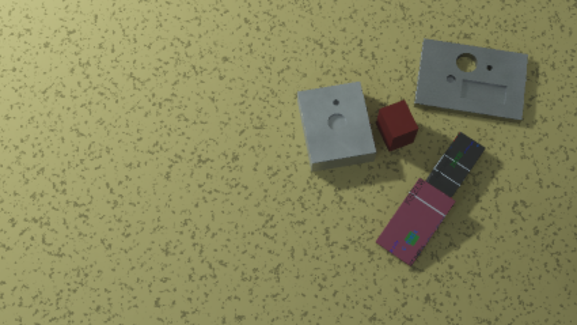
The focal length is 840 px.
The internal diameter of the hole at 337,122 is 1 inch.
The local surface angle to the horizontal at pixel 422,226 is 12 deg.
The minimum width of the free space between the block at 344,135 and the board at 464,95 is 3 inches.
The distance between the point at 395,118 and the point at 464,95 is 5 inches.
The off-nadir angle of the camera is 20 deg.
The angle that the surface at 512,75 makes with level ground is 0 deg.
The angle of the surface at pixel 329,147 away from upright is 90 deg.
